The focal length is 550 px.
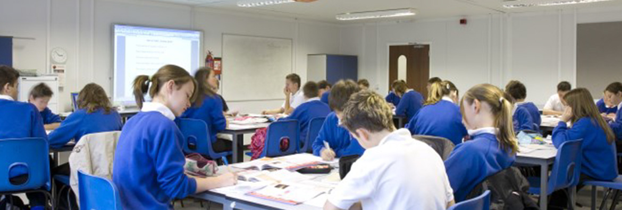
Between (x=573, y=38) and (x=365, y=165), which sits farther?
(x=573, y=38)

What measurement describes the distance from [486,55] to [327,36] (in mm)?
3223

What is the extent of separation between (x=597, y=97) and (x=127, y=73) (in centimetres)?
728

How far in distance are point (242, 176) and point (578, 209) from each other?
3.57 meters

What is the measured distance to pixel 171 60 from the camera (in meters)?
8.39

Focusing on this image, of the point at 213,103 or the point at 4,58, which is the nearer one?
the point at 213,103

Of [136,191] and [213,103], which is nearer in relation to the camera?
[136,191]

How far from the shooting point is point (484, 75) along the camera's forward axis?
9.90 meters

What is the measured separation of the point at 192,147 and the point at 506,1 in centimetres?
525

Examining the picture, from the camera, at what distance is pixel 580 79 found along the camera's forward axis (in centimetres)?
890

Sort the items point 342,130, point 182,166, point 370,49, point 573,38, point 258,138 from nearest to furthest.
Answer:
point 182,166, point 342,130, point 258,138, point 573,38, point 370,49

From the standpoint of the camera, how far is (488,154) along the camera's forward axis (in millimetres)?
2342

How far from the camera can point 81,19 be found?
7.47 meters

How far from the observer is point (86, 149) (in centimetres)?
281

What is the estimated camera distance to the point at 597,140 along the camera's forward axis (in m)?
3.94

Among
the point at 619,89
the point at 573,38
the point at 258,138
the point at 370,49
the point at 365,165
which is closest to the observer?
the point at 365,165

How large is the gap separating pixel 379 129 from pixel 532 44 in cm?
836

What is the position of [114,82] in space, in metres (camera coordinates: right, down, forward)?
(-2.81, -0.32, 7.83)

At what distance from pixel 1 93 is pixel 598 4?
813 centimetres

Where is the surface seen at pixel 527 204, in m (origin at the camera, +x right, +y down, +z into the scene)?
(0.97, 0.45, 2.45)

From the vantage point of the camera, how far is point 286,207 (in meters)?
2.19

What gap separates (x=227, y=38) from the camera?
9281mm

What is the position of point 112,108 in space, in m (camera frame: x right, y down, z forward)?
(-1.56, 0.03, 4.32)
